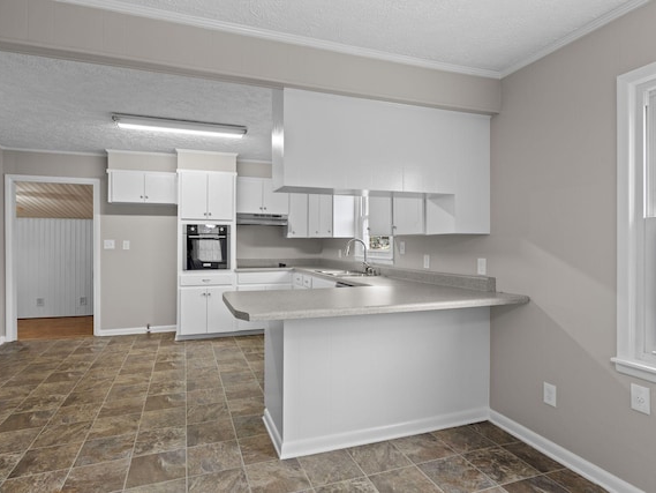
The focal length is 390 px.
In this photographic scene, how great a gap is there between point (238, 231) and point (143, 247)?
1.33m

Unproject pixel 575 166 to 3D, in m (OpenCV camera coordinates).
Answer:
(1.40, -0.45, 2.26)

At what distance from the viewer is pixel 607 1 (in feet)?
6.42

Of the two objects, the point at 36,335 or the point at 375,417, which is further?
the point at 36,335

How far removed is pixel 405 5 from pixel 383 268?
2.67 m

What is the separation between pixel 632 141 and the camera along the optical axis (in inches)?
77.7

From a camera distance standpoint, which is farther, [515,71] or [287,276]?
[287,276]

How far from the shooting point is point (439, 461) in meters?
2.27

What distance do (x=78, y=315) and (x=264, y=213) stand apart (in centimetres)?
391

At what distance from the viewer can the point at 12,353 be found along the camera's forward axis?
4.24 m

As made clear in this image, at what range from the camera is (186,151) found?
493 cm

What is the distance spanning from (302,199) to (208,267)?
1.65m

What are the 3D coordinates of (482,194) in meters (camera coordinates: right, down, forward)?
(1.11, -0.37, 2.85)

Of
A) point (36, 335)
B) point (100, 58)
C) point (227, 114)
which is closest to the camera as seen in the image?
point (100, 58)

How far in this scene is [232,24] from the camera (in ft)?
6.81

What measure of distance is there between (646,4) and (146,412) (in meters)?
3.81

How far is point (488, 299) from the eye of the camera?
2464 mm

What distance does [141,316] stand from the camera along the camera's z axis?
525 cm

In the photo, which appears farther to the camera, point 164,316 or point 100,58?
point 164,316

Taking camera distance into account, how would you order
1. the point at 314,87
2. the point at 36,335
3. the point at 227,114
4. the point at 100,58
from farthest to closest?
the point at 36,335 → the point at 227,114 → the point at 314,87 → the point at 100,58

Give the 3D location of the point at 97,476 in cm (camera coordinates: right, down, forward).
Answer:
(-123, 123, 205)

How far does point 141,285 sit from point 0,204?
191 cm

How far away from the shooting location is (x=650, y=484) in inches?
74.4
